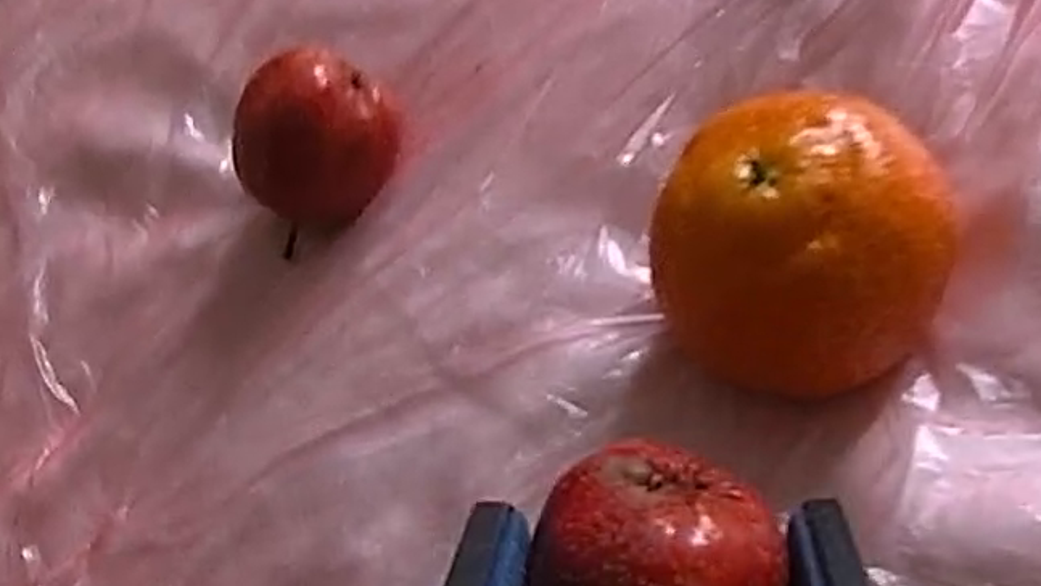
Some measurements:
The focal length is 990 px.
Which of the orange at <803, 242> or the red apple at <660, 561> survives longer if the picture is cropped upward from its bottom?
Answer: the orange
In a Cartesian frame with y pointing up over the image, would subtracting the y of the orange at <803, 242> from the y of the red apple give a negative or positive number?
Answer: negative
